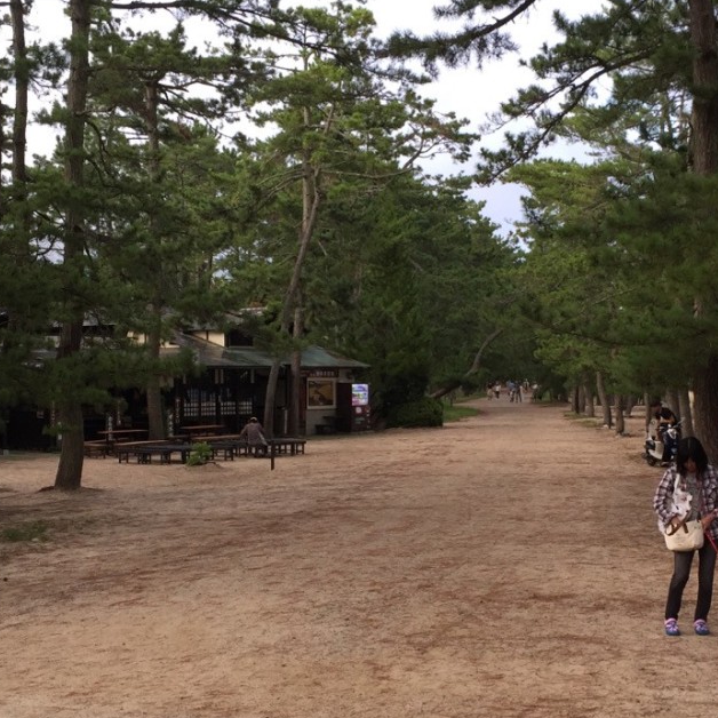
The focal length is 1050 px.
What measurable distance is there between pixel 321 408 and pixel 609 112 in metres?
27.8

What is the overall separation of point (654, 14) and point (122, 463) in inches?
687

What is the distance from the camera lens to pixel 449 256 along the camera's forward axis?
60.4 m

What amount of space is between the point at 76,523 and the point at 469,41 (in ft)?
27.6

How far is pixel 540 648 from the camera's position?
7.12 meters

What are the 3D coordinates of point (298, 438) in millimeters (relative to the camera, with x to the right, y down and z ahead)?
(-1788, 2388, 31446)

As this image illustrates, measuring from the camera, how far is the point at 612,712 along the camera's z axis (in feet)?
18.5

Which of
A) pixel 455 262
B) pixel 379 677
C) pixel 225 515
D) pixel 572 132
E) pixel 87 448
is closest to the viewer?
pixel 379 677

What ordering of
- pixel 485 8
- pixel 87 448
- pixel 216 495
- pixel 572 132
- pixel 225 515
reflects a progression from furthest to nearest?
pixel 87 448, pixel 572 132, pixel 216 495, pixel 225 515, pixel 485 8

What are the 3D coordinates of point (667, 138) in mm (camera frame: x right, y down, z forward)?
(4976, -3546, 16956)

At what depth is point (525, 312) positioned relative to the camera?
1490cm

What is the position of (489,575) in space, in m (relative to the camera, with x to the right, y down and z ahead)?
(1.27, 2.10, 10.05)

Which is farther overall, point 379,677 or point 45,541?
point 45,541

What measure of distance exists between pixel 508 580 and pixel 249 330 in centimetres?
1864

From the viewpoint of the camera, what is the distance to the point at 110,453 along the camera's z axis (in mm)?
28736

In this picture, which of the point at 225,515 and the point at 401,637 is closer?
the point at 401,637

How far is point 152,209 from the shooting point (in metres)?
17.7

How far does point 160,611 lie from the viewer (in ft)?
28.4

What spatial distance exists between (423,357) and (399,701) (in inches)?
1476

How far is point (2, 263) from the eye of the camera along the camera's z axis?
1431 centimetres

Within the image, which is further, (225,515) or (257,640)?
(225,515)

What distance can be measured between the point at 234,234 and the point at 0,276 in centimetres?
1715

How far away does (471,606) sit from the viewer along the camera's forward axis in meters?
8.59
